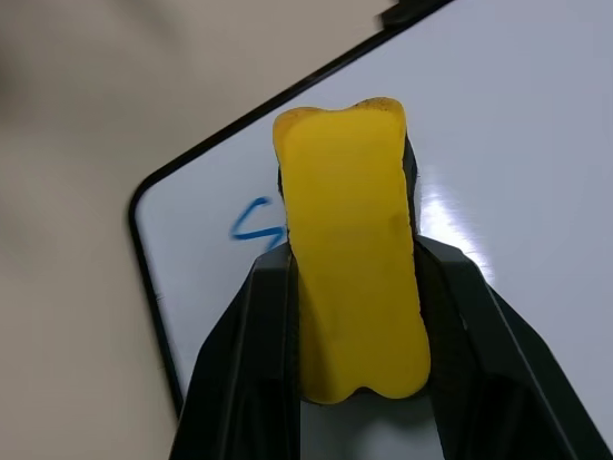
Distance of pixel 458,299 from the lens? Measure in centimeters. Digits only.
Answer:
7.2
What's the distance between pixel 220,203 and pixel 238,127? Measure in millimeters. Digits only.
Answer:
27
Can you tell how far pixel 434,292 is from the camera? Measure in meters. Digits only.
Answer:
0.081
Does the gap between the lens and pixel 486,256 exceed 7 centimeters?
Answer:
yes
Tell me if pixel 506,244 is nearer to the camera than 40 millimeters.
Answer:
no
